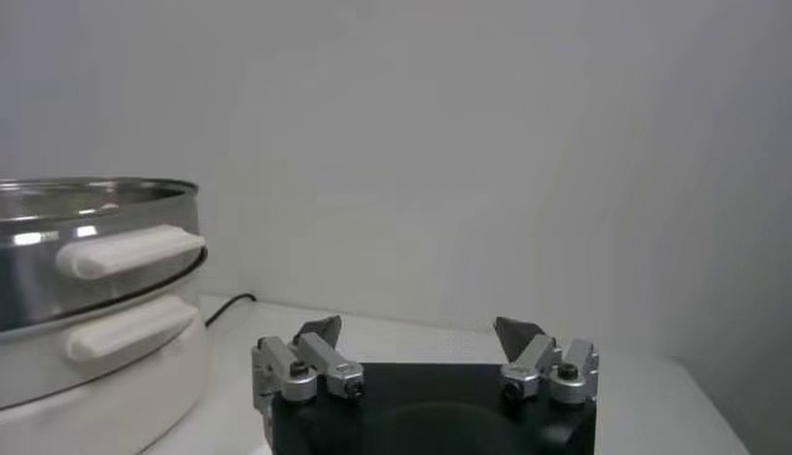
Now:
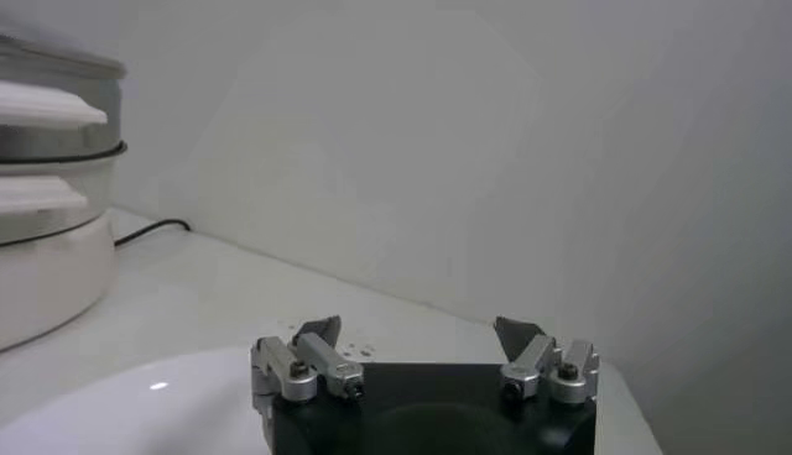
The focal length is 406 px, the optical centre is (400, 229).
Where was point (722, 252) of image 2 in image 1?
[760, 239]
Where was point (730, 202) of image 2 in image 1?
[757, 191]
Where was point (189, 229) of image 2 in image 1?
[255, 299]
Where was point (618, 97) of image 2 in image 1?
[627, 116]
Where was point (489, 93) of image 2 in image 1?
[507, 134]
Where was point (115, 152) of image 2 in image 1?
[202, 259]
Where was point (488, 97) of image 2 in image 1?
[506, 137]
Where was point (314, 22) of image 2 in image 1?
[338, 100]
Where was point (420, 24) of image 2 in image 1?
[432, 85]
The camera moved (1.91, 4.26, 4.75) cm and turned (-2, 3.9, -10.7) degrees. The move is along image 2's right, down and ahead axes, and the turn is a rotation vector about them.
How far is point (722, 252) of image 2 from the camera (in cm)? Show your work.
Match in image 1: (760, 239)
Lens distortion: small
Corrected for the turn = (760, 239) rotated by (2, -3.9, 10.7) degrees = (706, 285)
Shift in y = 285 - 252 = 33 px
Pixels from centre = 285 - 229 = 56 px
Depth = (focal length * move down - pixels from centre * move ahead) / shift = (406 * 4.26 - 56 * 4.75) / 33 = (1729.56 - 266) / 33 = 1463.56 / 33 = 44.4 cm
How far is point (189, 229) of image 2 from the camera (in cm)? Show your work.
Match in image 1: (255, 299)
Lens distortion: small
Corrected for the turn = (255, 299) rotated by (2, -3.9, 10.7) degrees = (214, 255)
Shift in y = 255 - 229 = 26 px
Pixels from centre = 255 - 229 = 26 px
Depth = (focal length * move down - pixels from centre * move ahead) / shift = (406 * 4.26 - 26 * 4.75) / 26 = (1729.56 - 123.5) / 26 = 1606.06 / 26 = 61.8 cm
